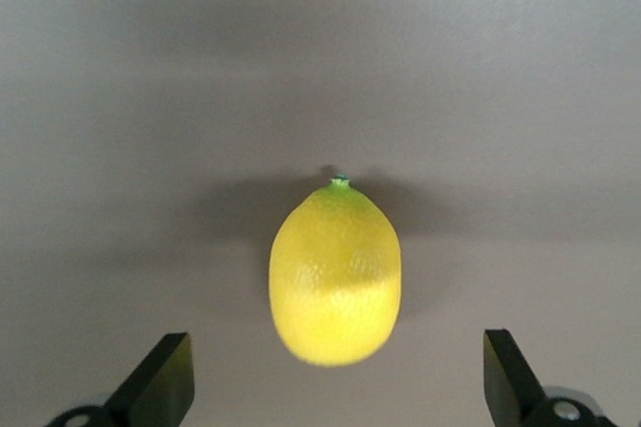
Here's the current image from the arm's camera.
### Give me a length estimate for the lemon.
8.4 cm end to end.

### narrower than 9 cm, the lemon? Yes or no?
yes

### please estimate depth for the lemon
That's 20.3 cm.

